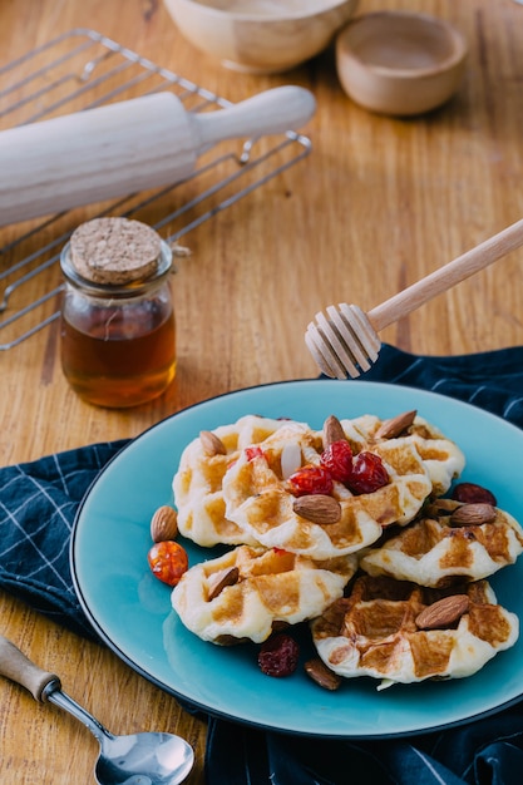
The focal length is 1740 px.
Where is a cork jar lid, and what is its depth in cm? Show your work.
Location: (114, 251)
Opposite edges: (69, 250), (161, 251)
Apparent span = √((161 - 69)² + (251 - 250)²) = 92 px
True span ≈ 4.5 cm
Distance = focal length · true span / apparent span = 1740 · 4.5 / 92 = 85.1 cm
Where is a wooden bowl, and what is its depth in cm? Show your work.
Location: (400, 62)
Opposite edges: (336, 59), (464, 64)
Apparent span = √((464 - 336)² + (64 - 59)²) = 128 px
True span ≈ 8.3 cm
Distance = focal length · true span / apparent span = 1740 · 8.3 / 128 = 112.8 cm
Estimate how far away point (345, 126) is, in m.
1.123
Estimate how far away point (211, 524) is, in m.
0.761
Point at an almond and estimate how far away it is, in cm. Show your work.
Location: (443, 612)
Opposite edges: (417, 625), (468, 600)
Apparent span = √((468 - 417)² + (625 - 600)²) = 57 px
True span ≈ 2.4 cm
Distance = focal length · true span / apparent span = 1740 · 2.4 / 57 = 73.3 cm
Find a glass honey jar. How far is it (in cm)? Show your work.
Location: (118, 314)
Opposite edges: (113, 218), (121, 406)
Apparent span = √((121 - 113)² + (406 - 218)²) = 188 px
True span ≈ 9.4 cm
Distance = focal length · true span / apparent span = 1740 · 9.4 / 188 = 87.0 cm
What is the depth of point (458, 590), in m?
0.740
